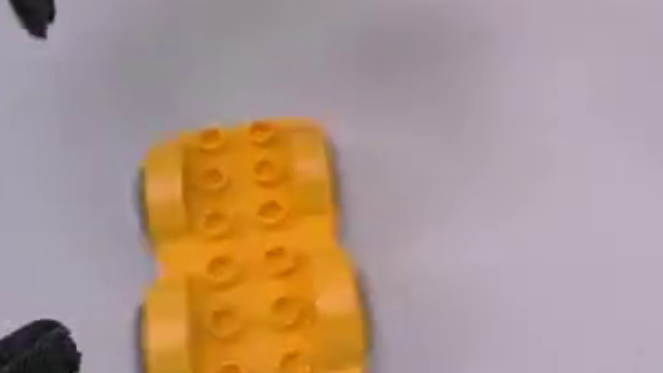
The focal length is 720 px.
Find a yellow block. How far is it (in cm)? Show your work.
Location: (252, 328)
Edges: (149, 293), (345, 254)
Size in the image = sqrt((345 - 149)^2 + (293 - 254)^2) = 200 px
True size: about 5.3 cm
Depth = focal length * true size / size in the image = 720 * 5.3 / 200 = 19.1 cm
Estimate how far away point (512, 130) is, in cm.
27.6
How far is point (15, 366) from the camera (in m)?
0.081
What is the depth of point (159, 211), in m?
0.205
